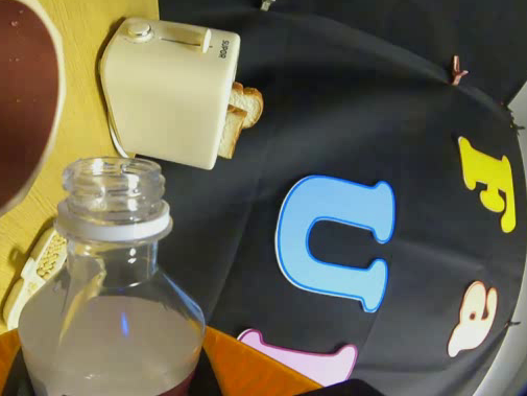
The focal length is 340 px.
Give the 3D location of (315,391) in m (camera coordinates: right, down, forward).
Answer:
(0.024, 0.065, 0.090)

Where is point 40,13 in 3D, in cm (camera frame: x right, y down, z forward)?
(-6.4, -7.1, 7.7)

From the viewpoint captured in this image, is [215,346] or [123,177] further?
[215,346]

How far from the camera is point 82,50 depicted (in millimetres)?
308

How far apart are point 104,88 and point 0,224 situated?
8.85 inches

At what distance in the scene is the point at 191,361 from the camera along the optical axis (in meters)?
0.099

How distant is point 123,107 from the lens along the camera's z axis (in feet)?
1.246

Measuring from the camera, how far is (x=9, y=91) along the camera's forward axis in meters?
0.095

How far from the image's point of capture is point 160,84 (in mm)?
342

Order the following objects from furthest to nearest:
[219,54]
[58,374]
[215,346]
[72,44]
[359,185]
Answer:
[359,185] → [219,54] → [72,44] → [215,346] → [58,374]

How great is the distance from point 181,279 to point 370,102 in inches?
28.90

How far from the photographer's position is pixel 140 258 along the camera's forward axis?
9.1 cm

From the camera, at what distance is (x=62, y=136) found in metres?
0.308

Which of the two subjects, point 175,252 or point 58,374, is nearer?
point 58,374

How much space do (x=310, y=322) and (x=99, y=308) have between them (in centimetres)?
63.1

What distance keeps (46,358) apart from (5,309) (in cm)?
25.5

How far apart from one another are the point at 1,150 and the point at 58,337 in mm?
79

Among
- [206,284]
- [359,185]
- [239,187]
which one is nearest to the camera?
[206,284]

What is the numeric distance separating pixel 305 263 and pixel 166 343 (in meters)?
0.614

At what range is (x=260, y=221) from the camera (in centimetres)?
69.2

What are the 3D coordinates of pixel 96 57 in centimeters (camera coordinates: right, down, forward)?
(-18.9, -20.1, 34.6)

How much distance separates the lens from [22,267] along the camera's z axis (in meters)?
0.273

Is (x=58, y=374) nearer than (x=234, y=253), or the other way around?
(x=58, y=374)
